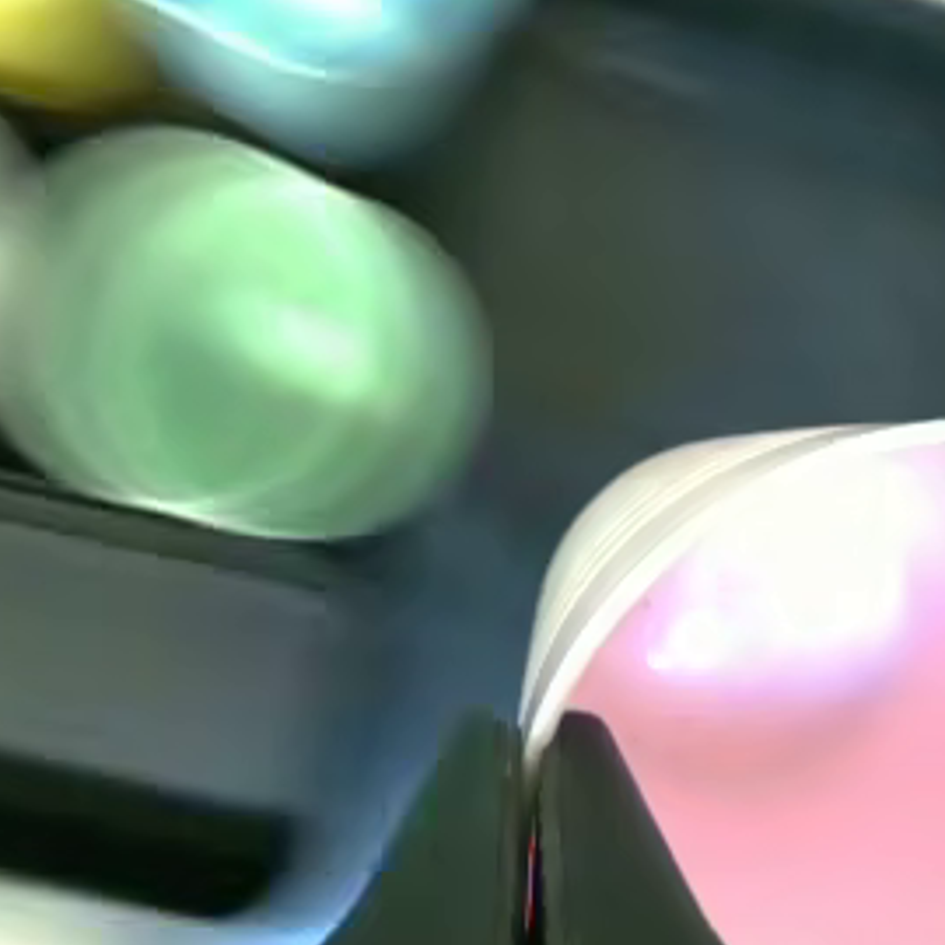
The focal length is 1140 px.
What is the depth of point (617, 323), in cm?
33.4
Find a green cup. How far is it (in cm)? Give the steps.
Pixel: (232, 334)
Endpoints: (191, 519), (283, 163)
Size in the image = sqrt((283 - 191)^2 + (519 - 163)^2) = 368 px
Physical size: about 7.9 cm
Distance = focal length * physical size / size in the image = 1140 * 7.9 / 368 = 24.5 cm
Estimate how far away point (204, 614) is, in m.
0.306
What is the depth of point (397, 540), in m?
0.316
